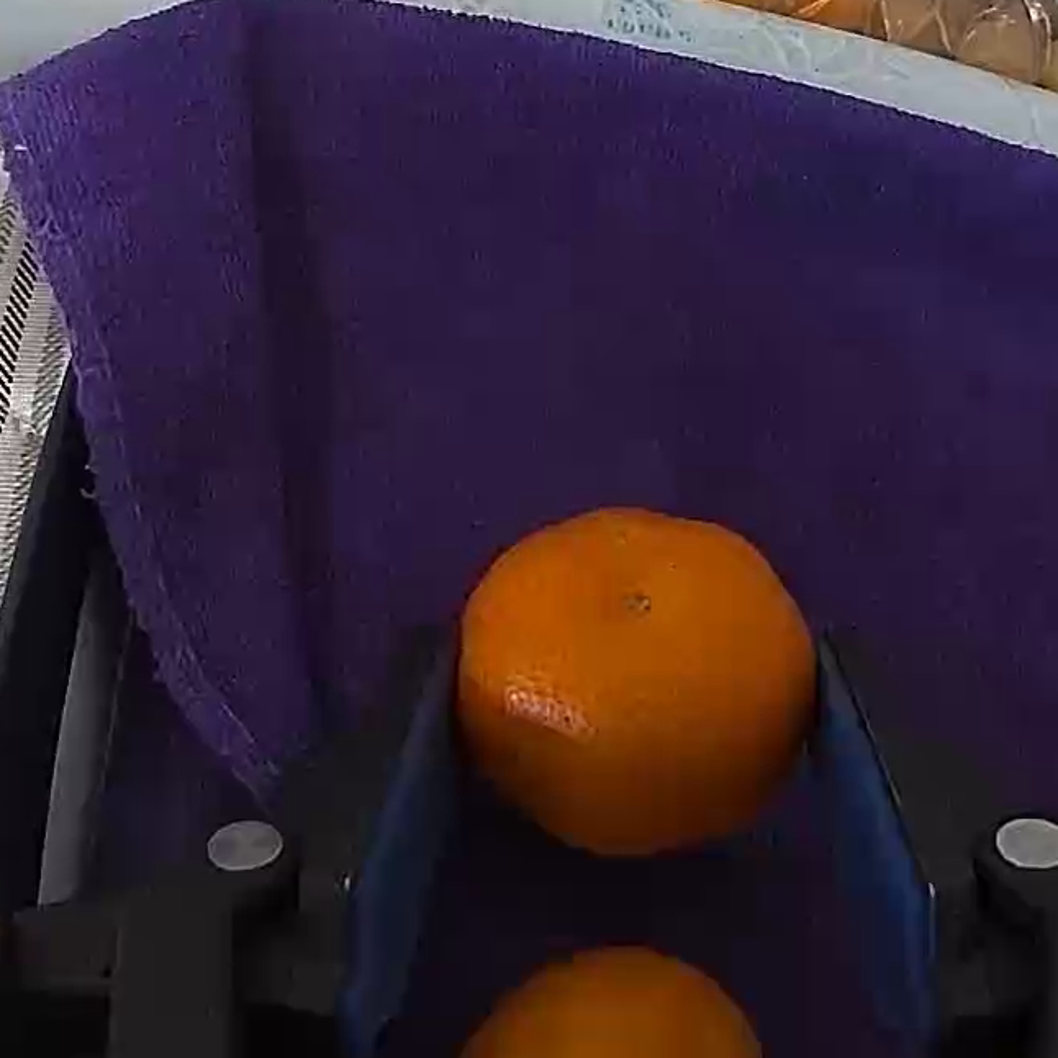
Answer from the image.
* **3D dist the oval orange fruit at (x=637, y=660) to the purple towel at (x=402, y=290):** 3.1 inches
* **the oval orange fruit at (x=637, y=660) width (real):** 1.6 inches
